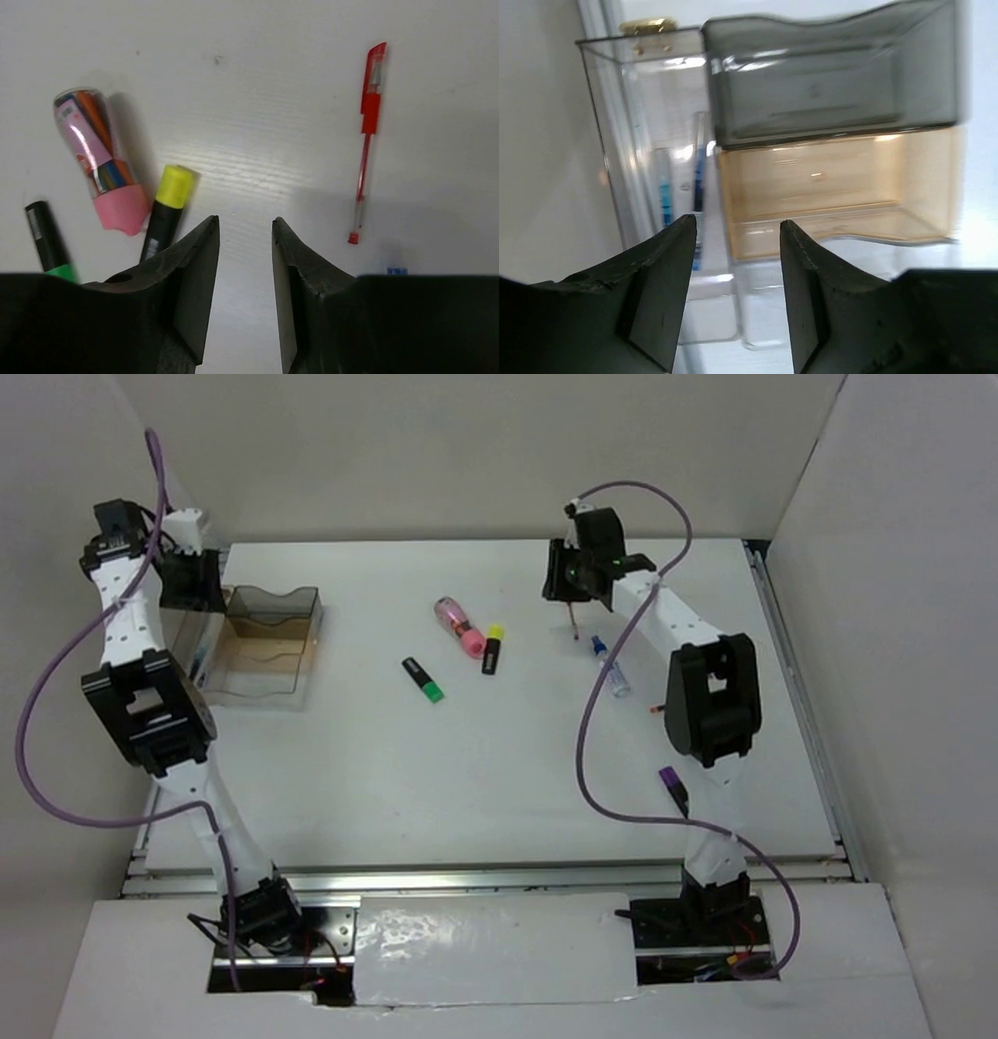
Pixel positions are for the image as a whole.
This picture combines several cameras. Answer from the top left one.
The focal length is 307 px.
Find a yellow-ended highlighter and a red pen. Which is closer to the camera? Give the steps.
Yellow-ended highlighter: pixel (167, 207), depth ~ 26.4 cm
Red pen: pixel (367, 140), depth ~ 22.8 cm
Comparison: 22.8 < 26.4
Answer: red pen
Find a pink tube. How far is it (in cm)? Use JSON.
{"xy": [101, 156], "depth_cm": 25.4}
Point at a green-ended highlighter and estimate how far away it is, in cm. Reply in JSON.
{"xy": [48, 242], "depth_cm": 31.0}
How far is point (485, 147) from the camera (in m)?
0.208
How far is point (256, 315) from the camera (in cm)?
26.2
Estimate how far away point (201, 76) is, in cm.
26.5
